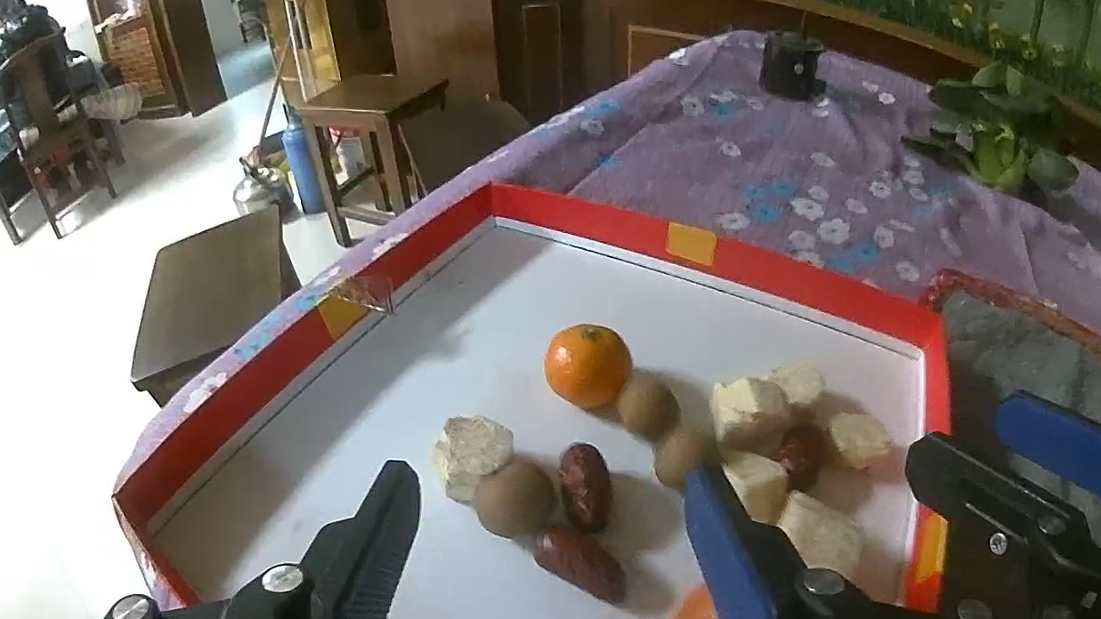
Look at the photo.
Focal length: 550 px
To fit around the brown round fruit at x=514, y=500, the fingers should spread 25 mm.
Out of the leafy plant at x=990, y=150 and the brown round fruit at x=514, y=500, closest to the camera is the brown round fruit.
